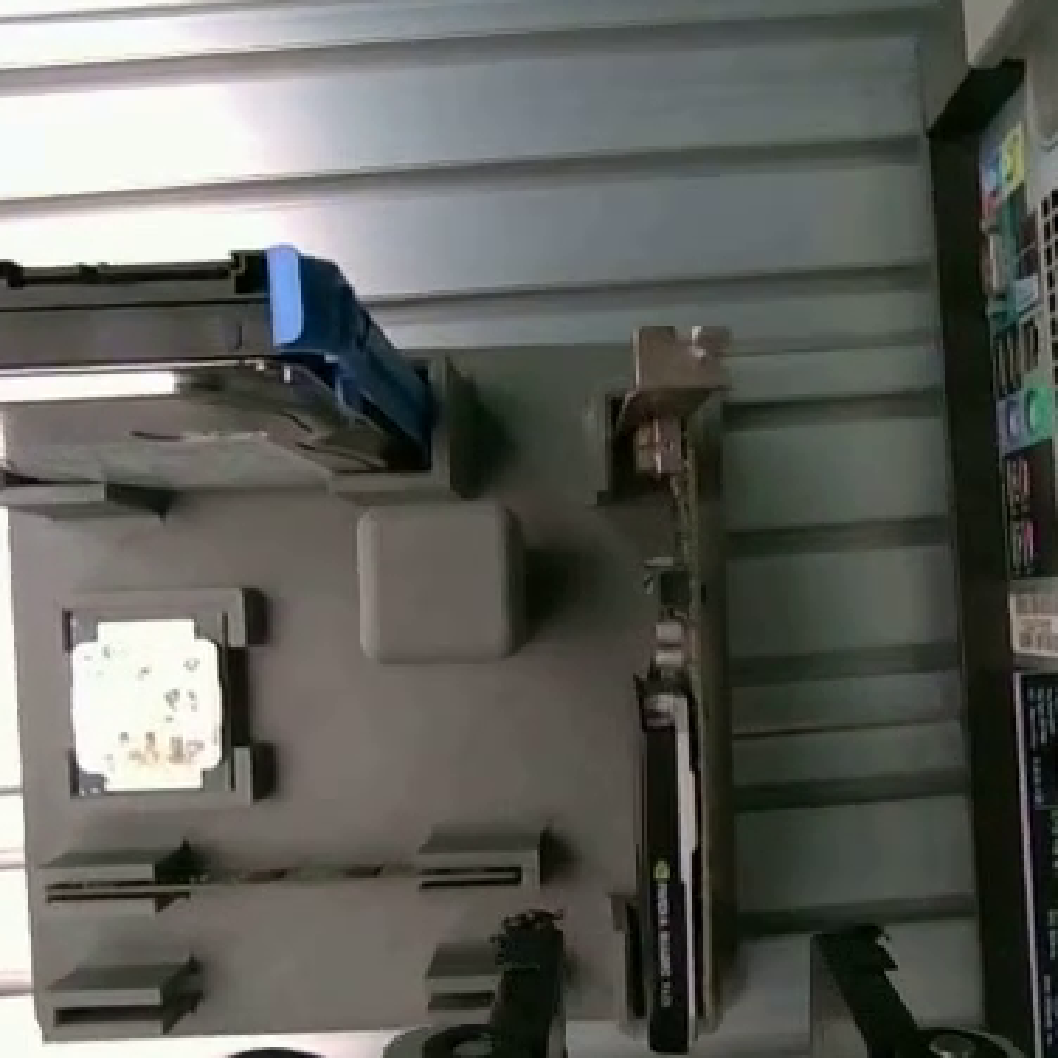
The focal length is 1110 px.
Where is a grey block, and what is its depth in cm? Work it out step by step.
Position in the image: (440, 564)
Edges: (361, 582), (521, 582)
Apparent size = 521 - 361 = 160 px
Real size ≈ 2.9 cm
Distance = focal length · real size / apparent size = 1110 · 2.9 / 160 = 20.1 cm
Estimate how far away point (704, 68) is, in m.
0.34
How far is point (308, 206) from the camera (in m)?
0.34
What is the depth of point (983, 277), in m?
0.32
